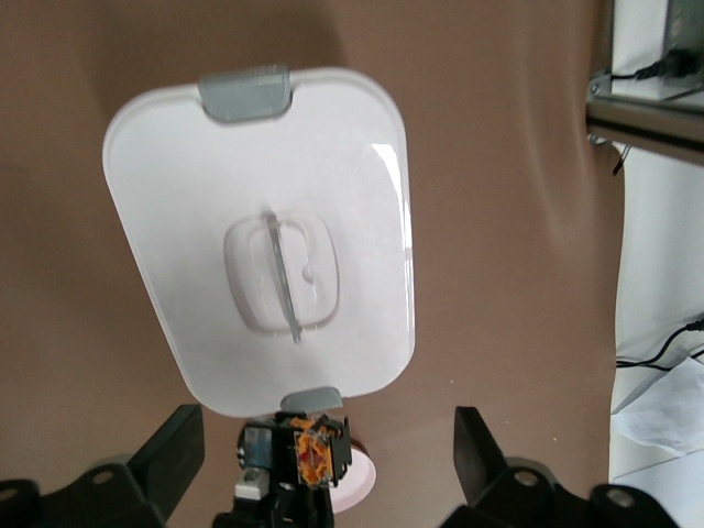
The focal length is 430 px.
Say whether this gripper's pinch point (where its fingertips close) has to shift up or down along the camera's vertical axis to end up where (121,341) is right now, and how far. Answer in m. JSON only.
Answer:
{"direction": "down", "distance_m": 0.033}

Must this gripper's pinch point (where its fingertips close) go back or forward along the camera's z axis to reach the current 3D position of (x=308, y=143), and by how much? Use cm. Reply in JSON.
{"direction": "forward", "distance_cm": 16.8}

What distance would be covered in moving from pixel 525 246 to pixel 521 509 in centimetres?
54.5

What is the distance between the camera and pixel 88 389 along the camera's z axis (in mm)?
579

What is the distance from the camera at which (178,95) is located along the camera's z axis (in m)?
0.30

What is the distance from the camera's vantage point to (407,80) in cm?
47.1

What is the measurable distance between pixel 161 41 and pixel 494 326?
0.56m

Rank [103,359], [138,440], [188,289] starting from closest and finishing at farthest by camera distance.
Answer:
[188,289] < [103,359] < [138,440]

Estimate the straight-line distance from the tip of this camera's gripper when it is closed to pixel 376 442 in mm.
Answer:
610

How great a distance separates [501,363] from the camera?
69.2 centimetres

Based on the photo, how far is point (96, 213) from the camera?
1.567ft

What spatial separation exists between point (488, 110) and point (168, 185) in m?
0.37

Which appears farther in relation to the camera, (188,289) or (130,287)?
(130,287)

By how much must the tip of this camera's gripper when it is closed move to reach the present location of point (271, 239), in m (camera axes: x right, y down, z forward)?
(-0.062, -0.087, 0.201)

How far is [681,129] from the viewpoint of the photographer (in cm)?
38.5

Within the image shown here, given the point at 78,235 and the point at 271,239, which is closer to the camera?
the point at 271,239

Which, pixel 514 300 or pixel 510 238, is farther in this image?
pixel 514 300

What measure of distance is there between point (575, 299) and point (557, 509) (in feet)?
2.07

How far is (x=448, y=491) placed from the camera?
0.82m

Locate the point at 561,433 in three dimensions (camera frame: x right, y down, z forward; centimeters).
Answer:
(39.1, 31.4, 80.3)

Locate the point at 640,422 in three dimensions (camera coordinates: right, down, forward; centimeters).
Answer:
(56.1, 30.4, 83.1)

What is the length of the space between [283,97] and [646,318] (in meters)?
0.70

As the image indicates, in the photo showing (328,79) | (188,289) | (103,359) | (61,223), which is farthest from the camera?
(103,359)

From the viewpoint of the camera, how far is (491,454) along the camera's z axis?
11.8cm

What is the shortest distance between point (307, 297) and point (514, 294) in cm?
36.2

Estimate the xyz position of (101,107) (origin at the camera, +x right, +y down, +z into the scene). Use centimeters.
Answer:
(-25.9, -16.5, 43.1)

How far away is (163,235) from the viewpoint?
348 millimetres
